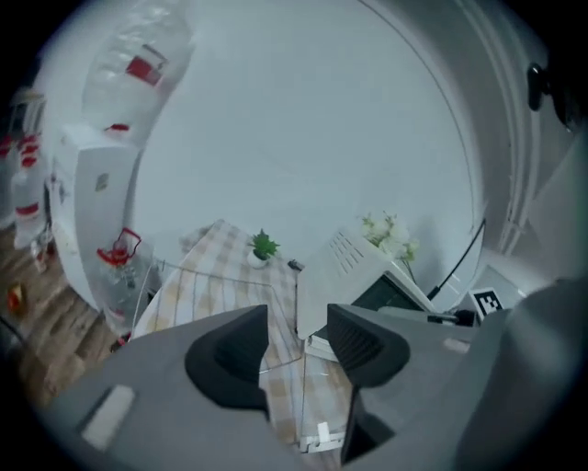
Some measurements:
Is point (342,253) out past 42 cm from the camera? no
How far off is point (204,186) from whoever took this picture, in centimeters? 45.4
Of point (224,271) and point (341,120), which lies nearer to the camera? point (224,271)
How far does point (284,117) lie from the point of view of this shot, in centimeters? 39.5
More than 20 cm between the camera and point (233,246)? yes
Tell me the distance between the camera and point (220,195). Report lengths in centimeters. 47.9
